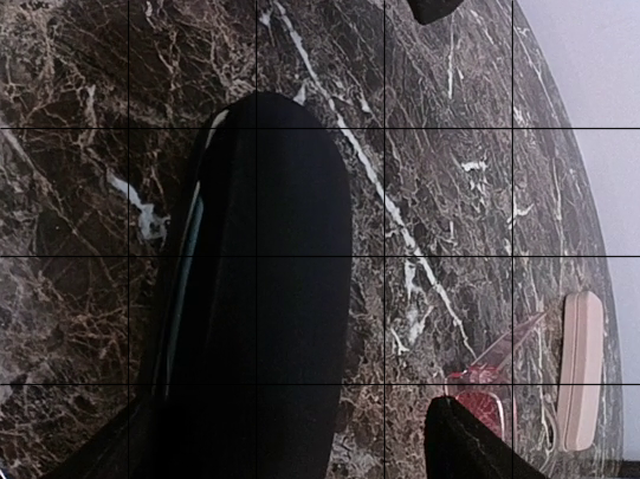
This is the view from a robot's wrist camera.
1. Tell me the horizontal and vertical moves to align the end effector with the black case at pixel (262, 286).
left by 0.9 cm, then up by 1.9 cm
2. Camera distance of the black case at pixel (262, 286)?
11.6 cm
